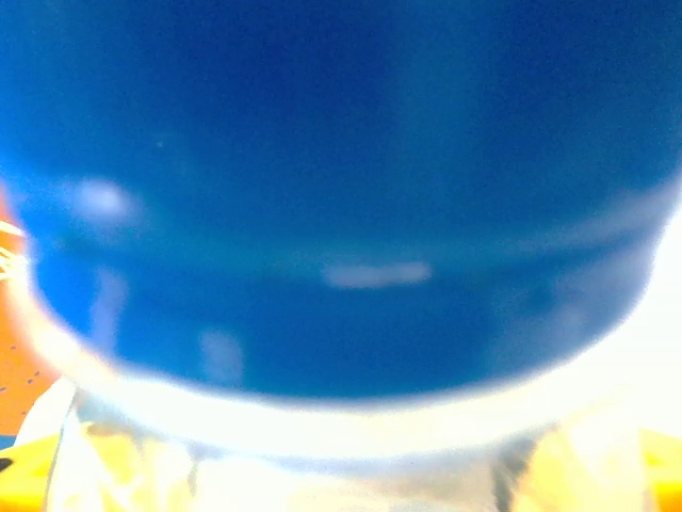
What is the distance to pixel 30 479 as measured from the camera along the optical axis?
0.197 ft

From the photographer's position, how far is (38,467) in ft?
0.203

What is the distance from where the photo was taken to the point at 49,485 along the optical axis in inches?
2.35

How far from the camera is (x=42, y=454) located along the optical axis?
6.5 cm
